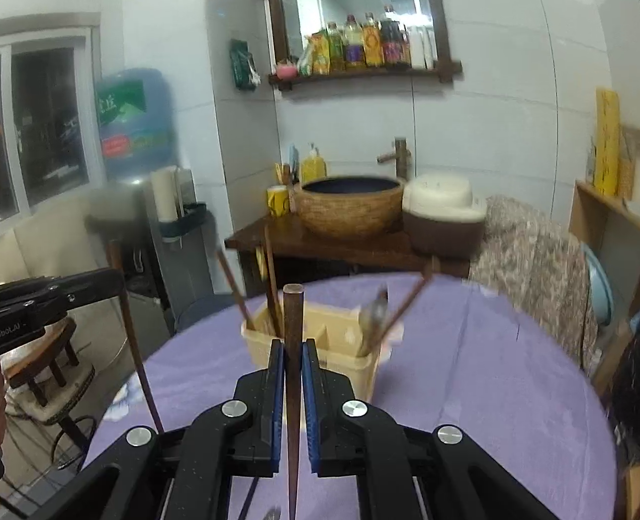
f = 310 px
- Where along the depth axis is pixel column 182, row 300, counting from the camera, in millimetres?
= 1093
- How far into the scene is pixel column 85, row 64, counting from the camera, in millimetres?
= 792
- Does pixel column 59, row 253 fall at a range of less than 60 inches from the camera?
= yep
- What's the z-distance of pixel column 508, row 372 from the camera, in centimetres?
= 40.0
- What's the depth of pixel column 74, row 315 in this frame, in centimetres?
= 90.2
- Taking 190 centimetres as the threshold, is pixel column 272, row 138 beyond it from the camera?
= nope
